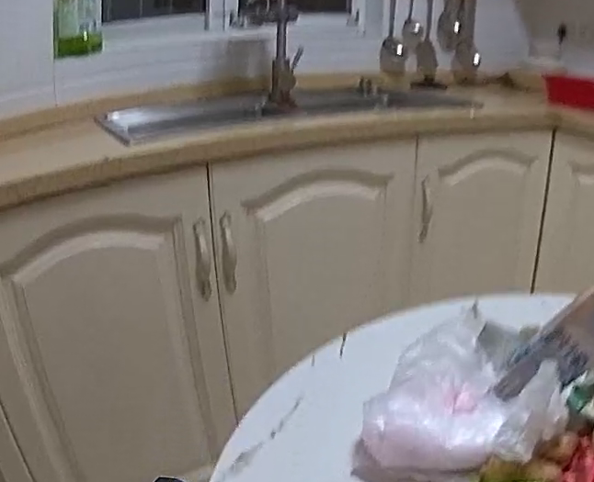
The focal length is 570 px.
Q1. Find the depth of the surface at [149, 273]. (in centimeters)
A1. about 101.9 cm

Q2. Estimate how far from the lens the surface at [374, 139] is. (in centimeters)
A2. about 115.5 cm

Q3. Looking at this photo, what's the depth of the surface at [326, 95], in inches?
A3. about 60.1 in

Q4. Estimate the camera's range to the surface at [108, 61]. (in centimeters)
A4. about 143.7 cm

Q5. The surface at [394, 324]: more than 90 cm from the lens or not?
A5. no

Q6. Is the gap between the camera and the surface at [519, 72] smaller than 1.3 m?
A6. no

